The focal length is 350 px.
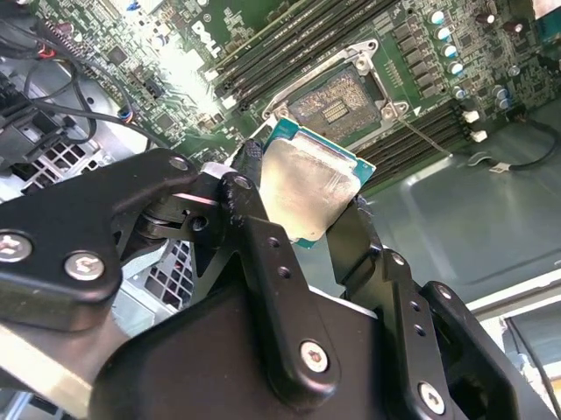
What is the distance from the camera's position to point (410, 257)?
0.832ft

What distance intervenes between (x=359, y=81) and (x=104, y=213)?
23.8 cm

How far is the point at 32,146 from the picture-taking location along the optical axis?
0.222 meters

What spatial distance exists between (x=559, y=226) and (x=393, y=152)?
5.17 inches

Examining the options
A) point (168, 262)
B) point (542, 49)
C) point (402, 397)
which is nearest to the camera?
point (402, 397)

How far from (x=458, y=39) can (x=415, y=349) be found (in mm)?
252

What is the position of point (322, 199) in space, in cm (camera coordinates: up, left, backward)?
(0.4, -1.8, -14.7)

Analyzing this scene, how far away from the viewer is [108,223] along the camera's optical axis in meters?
0.072

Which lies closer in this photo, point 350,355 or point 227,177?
point 350,355

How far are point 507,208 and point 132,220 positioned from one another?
245 mm

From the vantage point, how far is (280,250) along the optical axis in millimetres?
85

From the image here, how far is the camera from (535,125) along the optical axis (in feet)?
0.857

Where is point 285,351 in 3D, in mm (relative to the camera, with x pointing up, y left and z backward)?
(-25, -1, -60)

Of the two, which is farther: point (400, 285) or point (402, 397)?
point (400, 285)

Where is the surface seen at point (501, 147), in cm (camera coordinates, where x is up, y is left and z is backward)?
(4.9, -17.8, -27.5)

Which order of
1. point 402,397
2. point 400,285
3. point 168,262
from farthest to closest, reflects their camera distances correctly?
point 168,262 > point 400,285 > point 402,397

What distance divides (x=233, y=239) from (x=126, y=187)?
1.15 inches

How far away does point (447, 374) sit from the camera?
0.096 meters

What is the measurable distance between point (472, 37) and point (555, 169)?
0.360 feet

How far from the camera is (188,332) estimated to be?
0.203 feet

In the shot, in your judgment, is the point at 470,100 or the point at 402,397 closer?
the point at 402,397

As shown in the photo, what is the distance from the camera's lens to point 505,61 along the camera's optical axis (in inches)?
10.15

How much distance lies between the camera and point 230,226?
0.095m
